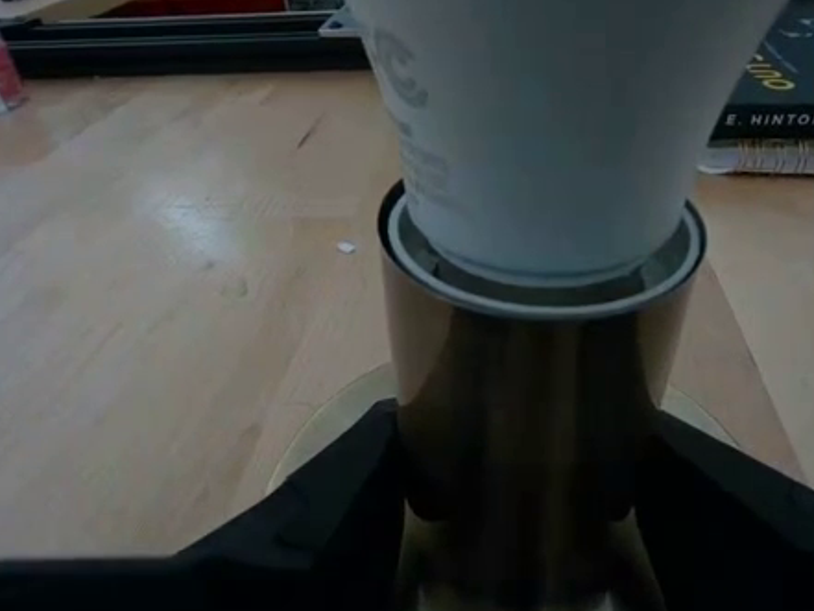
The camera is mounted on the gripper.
What is the distance between the camera and the brass socket stem seen at column 532, row 453 (cm)?
Answer:
7.6 centimetres
